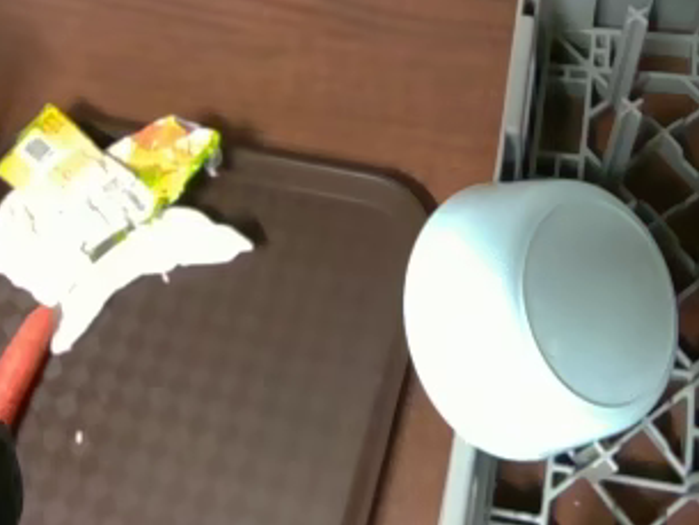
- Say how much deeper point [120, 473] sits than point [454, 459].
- ~0.126 m.
